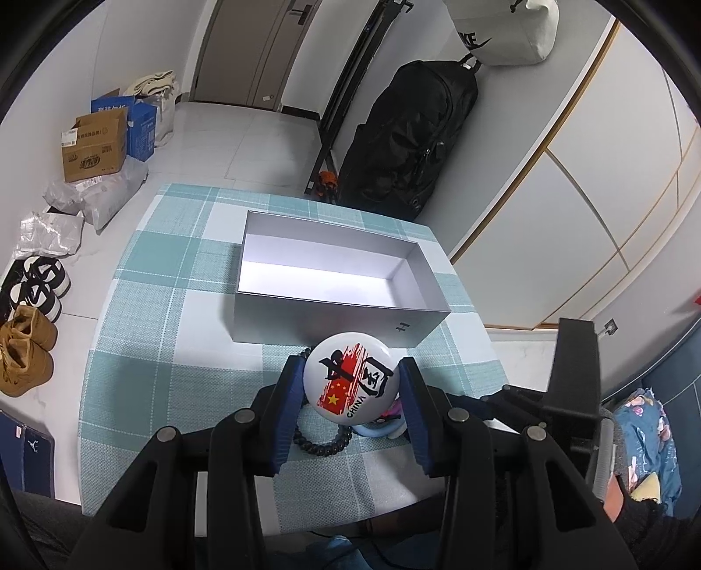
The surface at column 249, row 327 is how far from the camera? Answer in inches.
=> Approximately 7.7 inches.
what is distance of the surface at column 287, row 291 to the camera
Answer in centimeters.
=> Approximately 25.5 centimeters.
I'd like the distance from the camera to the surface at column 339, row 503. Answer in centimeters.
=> Approximately 15.1 centimeters.
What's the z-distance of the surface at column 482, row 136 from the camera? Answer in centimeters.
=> Approximately 42.5 centimeters.
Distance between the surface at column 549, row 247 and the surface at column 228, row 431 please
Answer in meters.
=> Approximately 0.766 meters.
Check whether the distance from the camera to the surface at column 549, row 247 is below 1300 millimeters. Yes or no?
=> Yes.
